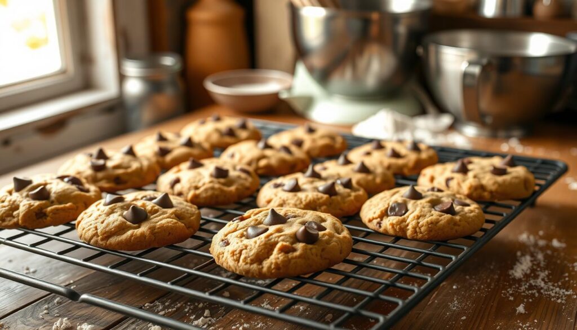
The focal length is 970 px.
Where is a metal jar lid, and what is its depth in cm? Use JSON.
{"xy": [151, 65], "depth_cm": 134.4}
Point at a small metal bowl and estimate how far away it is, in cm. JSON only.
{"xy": [248, 89], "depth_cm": 136.0}
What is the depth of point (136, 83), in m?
1.301
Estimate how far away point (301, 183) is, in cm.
99.1
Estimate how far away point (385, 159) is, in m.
1.062
